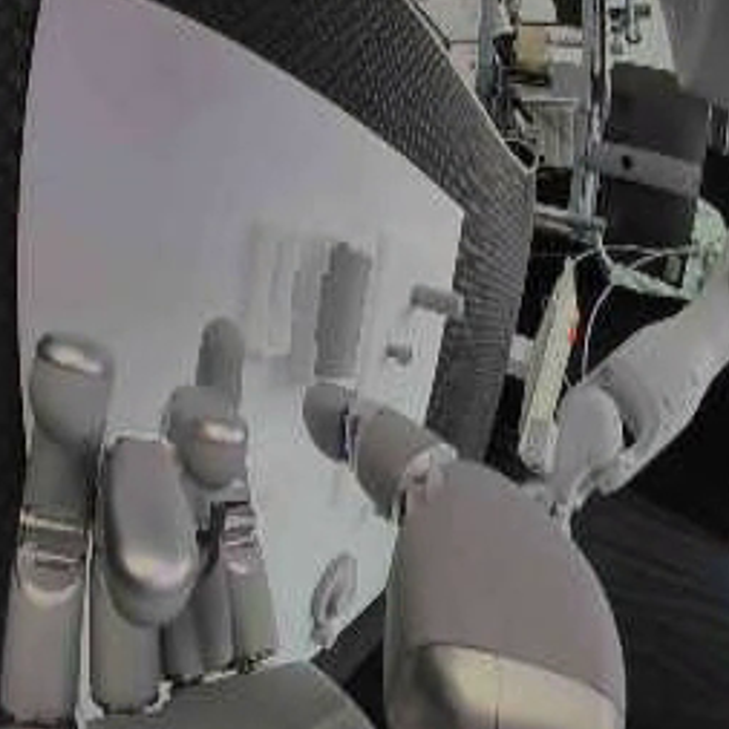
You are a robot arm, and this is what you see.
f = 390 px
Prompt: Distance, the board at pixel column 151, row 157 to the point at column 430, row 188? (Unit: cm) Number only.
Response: 24.8

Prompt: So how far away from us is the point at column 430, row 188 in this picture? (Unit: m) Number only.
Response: 0.333

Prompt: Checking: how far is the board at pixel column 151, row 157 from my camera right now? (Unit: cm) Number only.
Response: 13.6

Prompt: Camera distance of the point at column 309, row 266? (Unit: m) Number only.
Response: 0.225

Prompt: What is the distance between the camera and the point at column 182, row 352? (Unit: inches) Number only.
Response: 6.6

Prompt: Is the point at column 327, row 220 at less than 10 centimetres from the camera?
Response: no

